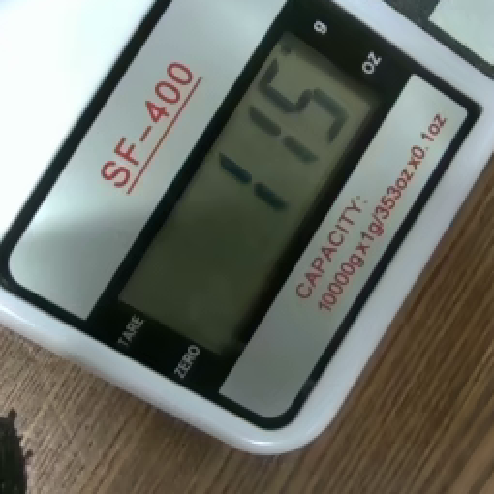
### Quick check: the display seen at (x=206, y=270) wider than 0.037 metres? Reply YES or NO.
NO.

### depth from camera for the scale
~0.101 metres.

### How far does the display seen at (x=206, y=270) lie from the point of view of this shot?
~0.104 metres.

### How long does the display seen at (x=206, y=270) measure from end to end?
~0.051 metres.

